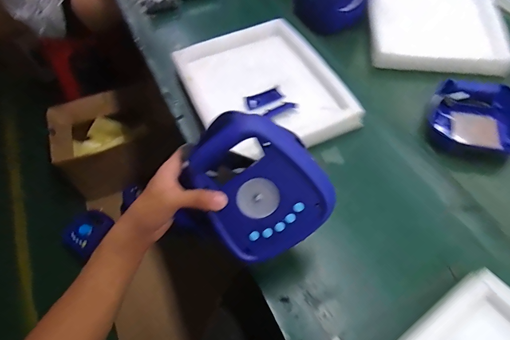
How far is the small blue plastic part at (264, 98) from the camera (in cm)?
68.0
